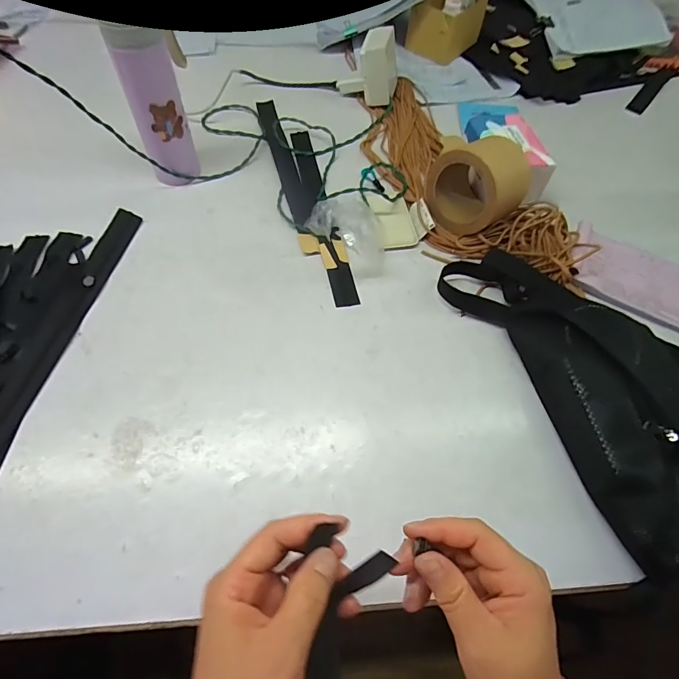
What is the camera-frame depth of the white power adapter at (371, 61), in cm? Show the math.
Edges: (377, 27), (377, 107)
True size across the view ≈ 13.4 cm
Apparent size = 107 − 27 = 80 px
Focal length ≈ 410 px
Depth = focal length × true size / apparent size = 410 × 13.4 / 80 = 68.7 cm
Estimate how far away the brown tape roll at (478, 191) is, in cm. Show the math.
Edges: (424, 184), (530, 184)
True size across the view ≈ 13.6 cm
Apparent size = 530 − 424 = 106 px
Depth = focal length × true size / apparent size = 410 × 13.6 / 106 = 52.6 cm
